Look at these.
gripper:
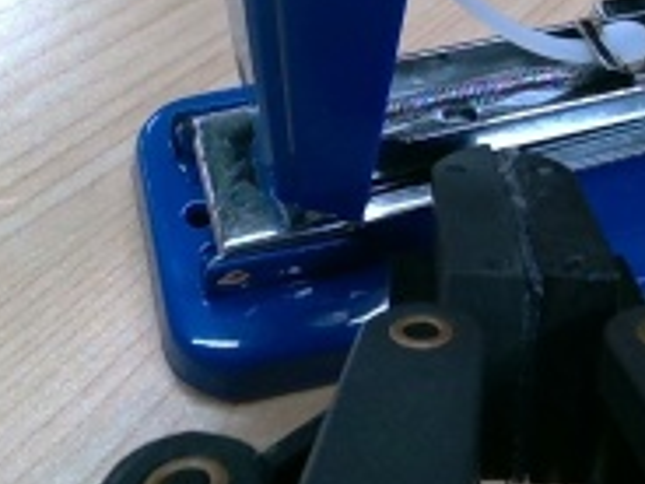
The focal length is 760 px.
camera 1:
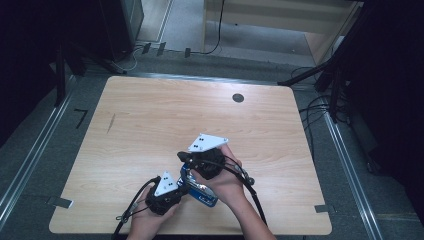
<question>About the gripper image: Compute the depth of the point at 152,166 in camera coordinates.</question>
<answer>~121 millimeters</answer>
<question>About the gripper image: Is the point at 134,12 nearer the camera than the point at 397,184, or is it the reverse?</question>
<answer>the point at 397,184</answer>
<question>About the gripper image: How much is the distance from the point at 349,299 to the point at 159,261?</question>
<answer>~28 millimeters</answer>
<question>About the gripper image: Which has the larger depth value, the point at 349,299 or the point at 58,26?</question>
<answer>the point at 58,26</answer>
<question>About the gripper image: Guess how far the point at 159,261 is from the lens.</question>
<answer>~114 millimeters</answer>
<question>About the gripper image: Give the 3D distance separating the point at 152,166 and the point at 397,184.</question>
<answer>~41 millimeters</answer>
